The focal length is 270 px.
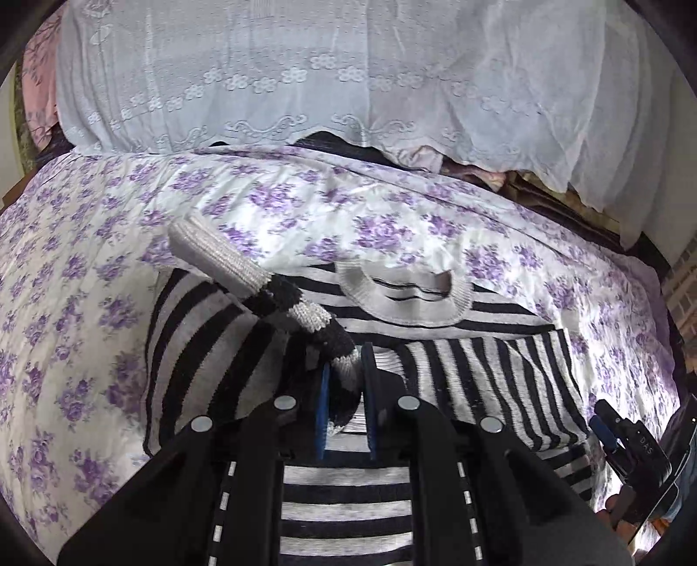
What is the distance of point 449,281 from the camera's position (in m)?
0.31

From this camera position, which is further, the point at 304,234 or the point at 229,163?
the point at 229,163

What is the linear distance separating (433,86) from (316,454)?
1.818 ft

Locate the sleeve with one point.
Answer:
(279, 300)

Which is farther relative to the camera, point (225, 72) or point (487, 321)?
point (225, 72)

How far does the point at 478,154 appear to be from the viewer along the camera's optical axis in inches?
17.41

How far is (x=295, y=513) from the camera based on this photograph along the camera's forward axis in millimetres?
127

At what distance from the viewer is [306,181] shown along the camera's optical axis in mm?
390

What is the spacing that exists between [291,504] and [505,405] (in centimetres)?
19.5

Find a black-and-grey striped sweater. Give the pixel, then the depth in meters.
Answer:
(436, 322), 0.265 meters

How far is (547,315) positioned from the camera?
1.018 ft

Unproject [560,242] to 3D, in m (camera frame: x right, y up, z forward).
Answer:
(0.392, 0.080, 0.369)

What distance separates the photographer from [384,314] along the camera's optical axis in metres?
0.26

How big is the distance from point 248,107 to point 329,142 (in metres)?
0.19

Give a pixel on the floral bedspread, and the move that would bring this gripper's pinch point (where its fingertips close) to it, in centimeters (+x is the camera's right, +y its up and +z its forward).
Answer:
(305, 208), offset (-5.5, 14.2, 22.5)

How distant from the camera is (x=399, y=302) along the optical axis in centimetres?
27.5

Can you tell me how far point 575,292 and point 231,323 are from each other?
49.5 cm

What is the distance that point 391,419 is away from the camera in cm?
7.1

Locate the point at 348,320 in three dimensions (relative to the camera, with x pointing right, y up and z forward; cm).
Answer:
(0.2, -3.2, 25.3)

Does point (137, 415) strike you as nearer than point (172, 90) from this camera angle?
Yes
